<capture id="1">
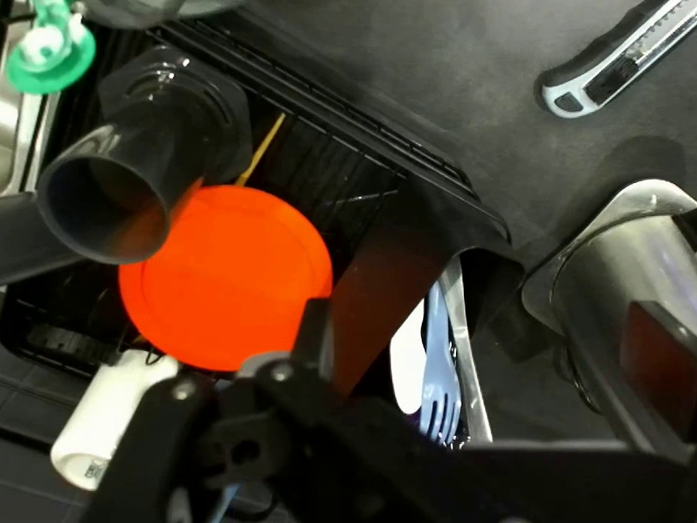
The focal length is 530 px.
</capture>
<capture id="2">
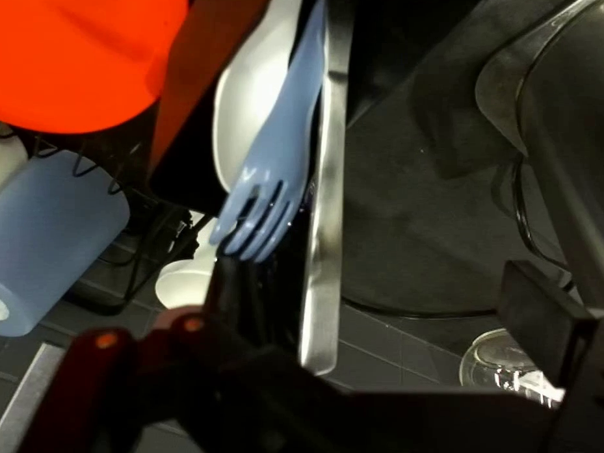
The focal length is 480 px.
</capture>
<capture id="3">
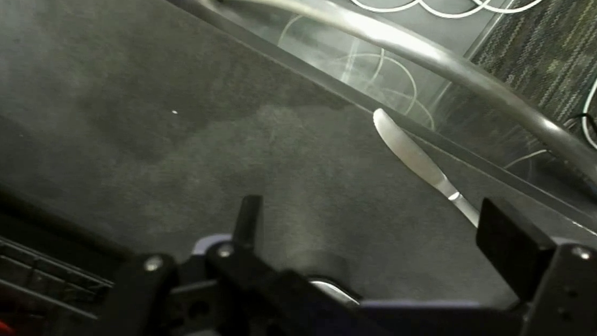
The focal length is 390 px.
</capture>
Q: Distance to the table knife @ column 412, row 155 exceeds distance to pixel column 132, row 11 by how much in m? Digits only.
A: 0.047
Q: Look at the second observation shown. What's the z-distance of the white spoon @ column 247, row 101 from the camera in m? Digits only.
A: 0.160
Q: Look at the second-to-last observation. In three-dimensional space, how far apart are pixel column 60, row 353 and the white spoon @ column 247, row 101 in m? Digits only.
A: 0.319
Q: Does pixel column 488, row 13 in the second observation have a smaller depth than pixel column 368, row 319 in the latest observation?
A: Nope.
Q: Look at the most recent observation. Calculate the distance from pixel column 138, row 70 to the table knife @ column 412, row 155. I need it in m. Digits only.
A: 0.216
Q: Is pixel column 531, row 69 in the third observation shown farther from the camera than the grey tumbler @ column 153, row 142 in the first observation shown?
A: Yep.
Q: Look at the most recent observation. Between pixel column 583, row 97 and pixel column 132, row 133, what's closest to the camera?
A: pixel column 132, row 133
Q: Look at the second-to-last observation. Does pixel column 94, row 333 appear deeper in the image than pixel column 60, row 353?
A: Nope.
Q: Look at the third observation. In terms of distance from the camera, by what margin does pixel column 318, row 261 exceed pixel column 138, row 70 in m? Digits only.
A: 0.087
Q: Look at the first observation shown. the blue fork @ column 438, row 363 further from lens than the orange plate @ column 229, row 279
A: Nope.
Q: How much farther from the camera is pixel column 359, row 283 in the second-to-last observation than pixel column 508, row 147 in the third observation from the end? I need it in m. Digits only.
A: 0.112
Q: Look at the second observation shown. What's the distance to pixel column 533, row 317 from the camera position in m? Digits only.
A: 0.143
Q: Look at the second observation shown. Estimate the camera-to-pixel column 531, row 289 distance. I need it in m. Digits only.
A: 0.144
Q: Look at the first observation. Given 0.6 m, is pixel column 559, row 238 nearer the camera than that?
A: Yep.
